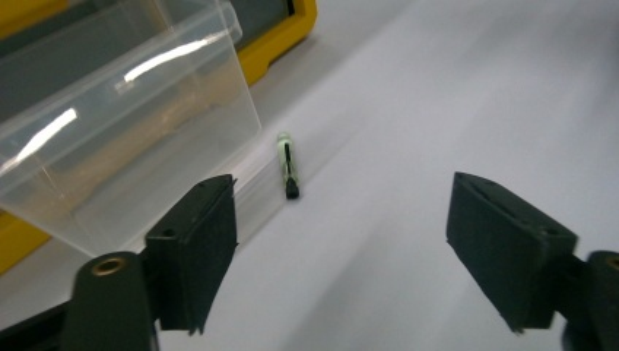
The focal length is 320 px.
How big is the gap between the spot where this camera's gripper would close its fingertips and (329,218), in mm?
71

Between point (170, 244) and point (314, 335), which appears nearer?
point (170, 244)

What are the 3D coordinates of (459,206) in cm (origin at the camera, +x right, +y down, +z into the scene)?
(4.3, 0.9, 9.2)

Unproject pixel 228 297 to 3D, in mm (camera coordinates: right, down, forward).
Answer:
(-42, 63, 163)

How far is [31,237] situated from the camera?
196 mm

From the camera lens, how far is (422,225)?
6.68 inches

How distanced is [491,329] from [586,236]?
0.069 m

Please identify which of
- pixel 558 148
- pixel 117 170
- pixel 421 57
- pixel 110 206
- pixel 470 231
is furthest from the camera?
pixel 421 57

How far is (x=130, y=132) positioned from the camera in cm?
22.5

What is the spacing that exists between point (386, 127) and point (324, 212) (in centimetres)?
7.7

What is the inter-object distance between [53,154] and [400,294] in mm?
152

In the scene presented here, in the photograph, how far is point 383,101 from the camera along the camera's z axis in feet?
0.773

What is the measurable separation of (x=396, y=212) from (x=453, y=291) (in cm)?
4.9

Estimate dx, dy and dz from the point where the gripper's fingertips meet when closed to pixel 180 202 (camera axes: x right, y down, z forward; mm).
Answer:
(-43, -1, -32)

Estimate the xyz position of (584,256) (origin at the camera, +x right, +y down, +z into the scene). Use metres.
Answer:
(0.126, 0.037, 0.144)

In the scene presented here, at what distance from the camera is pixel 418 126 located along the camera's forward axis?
8.45 inches

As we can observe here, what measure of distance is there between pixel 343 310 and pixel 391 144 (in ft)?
0.361

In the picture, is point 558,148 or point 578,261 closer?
point 578,261

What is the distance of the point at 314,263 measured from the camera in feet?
0.547

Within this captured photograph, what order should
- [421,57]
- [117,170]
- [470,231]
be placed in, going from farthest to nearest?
[421,57], [117,170], [470,231]

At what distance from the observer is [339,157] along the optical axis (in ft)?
0.686

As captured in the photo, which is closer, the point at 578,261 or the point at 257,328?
the point at 578,261

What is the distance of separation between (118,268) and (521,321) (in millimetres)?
88

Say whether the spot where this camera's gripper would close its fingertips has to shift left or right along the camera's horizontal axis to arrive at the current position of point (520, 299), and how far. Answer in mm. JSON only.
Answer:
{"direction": "right", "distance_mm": 38}

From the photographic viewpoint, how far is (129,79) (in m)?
0.118

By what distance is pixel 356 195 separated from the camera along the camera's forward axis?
0.189 metres

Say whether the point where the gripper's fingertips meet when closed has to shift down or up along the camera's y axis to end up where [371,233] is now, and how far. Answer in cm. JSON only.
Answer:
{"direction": "down", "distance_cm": 2.4}
